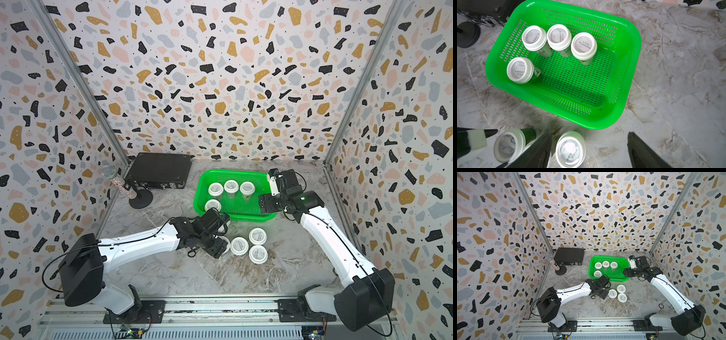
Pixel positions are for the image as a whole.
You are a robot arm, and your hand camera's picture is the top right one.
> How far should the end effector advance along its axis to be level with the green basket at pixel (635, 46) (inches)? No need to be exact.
7 in
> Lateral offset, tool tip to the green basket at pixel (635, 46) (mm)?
108 mm right
